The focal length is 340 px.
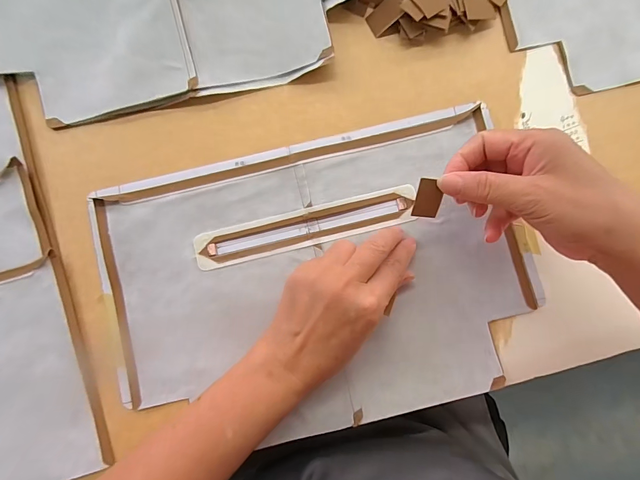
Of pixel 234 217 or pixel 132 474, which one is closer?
pixel 132 474

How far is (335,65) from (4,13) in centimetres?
29.4

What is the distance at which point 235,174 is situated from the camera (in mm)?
311

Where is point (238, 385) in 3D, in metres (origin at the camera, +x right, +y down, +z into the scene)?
(-0.057, 0.102, 0.242)

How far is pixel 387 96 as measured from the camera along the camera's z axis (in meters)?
0.319

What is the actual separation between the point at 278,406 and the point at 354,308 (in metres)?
0.090

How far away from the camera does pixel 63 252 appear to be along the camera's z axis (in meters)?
0.303

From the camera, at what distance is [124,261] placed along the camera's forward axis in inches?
11.85

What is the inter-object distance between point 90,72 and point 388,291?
32.4cm

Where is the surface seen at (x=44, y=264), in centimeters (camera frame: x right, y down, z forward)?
(-23.8, 2.1, 29.9)

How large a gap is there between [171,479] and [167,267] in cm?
15.7

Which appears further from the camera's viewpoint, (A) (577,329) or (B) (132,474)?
(A) (577,329)

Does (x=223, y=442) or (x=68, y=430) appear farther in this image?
(x=68, y=430)

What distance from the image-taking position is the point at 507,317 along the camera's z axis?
304mm

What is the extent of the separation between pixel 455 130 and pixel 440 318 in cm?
17.0

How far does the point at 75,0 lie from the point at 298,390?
15.32 inches

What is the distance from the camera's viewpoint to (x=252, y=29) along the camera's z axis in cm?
31.6

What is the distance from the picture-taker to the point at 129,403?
293mm

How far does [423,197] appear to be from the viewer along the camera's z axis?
0.266 meters

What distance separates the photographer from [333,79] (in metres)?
0.319

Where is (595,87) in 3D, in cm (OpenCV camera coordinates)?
(25.1, -13.9, 31.5)
